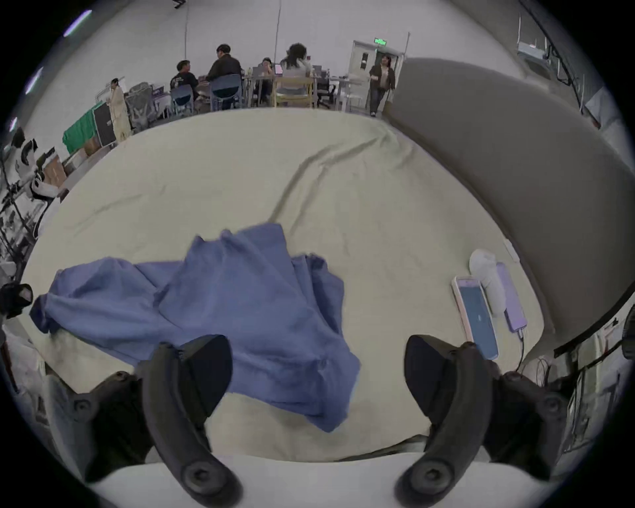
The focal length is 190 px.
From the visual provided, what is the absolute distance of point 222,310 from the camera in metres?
0.19

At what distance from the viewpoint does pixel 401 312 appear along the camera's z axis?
0.23 metres

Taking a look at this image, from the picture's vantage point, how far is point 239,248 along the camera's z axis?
0.776 ft

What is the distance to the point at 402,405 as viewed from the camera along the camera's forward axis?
155 mm

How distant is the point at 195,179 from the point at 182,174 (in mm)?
69

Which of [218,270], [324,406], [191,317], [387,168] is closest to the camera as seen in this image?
[324,406]

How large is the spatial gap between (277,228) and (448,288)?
11.56 inches

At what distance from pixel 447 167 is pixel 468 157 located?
12.3cm

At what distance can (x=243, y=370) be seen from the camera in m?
0.16

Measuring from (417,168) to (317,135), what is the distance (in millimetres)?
373

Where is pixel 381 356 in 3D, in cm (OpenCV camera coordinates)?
(7.5, 11.9, 19.2)

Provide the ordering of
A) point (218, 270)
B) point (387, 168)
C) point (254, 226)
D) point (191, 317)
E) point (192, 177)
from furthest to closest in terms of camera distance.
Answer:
point (387, 168) > point (192, 177) > point (254, 226) > point (218, 270) > point (191, 317)

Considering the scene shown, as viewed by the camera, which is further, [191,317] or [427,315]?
[427,315]

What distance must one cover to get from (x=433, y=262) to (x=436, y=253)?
0.03 metres

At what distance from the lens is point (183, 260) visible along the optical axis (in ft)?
0.75

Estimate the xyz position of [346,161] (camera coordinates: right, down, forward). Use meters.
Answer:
(0.080, -0.256, 0.473)

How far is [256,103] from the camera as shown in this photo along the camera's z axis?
9.729 feet

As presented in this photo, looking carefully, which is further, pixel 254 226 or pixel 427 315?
pixel 254 226

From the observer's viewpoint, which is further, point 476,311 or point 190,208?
point 190,208

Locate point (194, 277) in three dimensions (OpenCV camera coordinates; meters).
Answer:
(-0.158, 0.030, 0.210)

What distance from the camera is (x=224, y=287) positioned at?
0.21m

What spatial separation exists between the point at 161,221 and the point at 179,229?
0.206 feet

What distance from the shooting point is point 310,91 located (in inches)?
82.15
